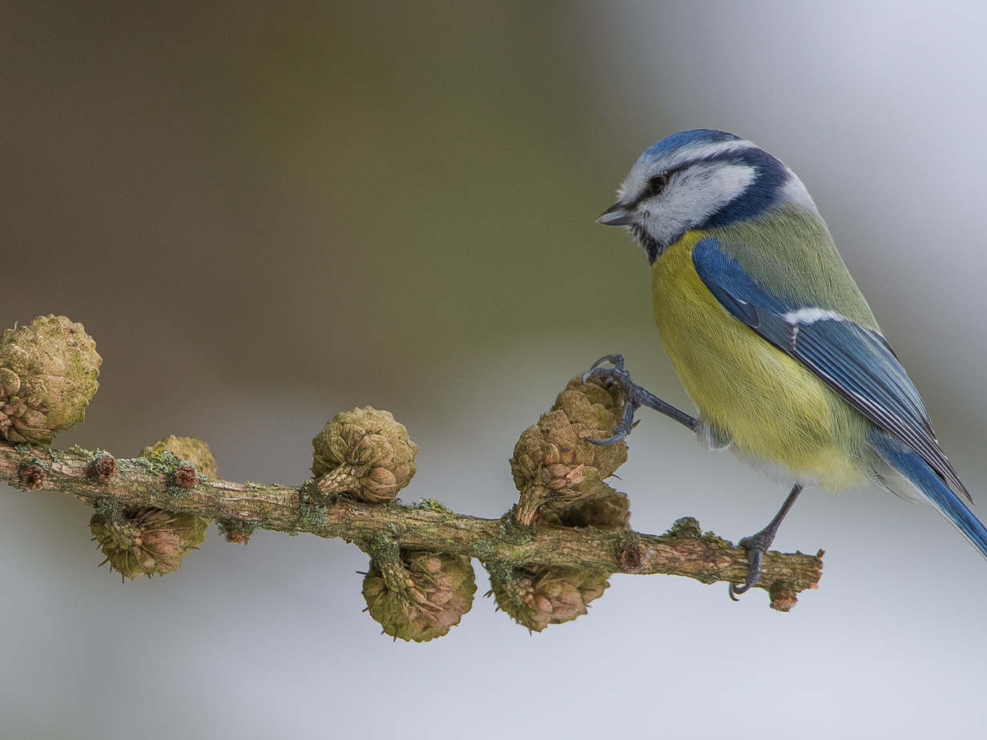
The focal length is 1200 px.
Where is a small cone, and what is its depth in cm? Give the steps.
Location: (568, 450)
Endpoints: (520, 522), (613, 387)
Span in the image = sqrt((613 - 520)**2 + (522 - 387)**2) = 164 px
True span ~ 2.4 cm
Distance = focal length * true span / span in the image = 1200 * 2.4 / 164 = 17.6 cm
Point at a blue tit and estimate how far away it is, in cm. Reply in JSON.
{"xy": [783, 334], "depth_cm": 23.9}
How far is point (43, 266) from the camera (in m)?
0.322
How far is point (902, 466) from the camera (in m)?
0.234
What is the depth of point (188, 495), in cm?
16.7
